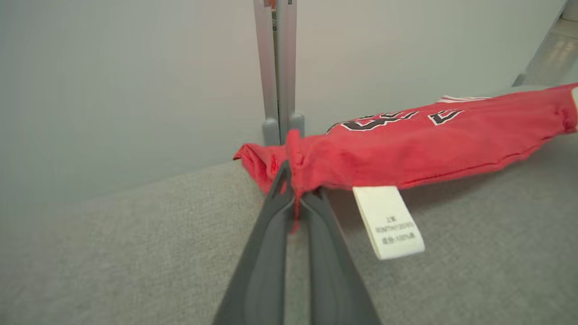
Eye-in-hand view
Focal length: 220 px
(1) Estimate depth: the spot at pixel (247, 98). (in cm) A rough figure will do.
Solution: 47 cm
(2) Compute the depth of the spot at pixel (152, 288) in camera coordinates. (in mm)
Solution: 130 mm
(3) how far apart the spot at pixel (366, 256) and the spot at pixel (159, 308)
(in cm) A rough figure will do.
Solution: 13 cm
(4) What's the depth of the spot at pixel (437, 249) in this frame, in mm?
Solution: 146 mm
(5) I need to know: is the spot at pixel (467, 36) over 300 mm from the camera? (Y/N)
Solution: Y
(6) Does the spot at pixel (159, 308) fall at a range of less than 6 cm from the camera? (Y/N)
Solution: N
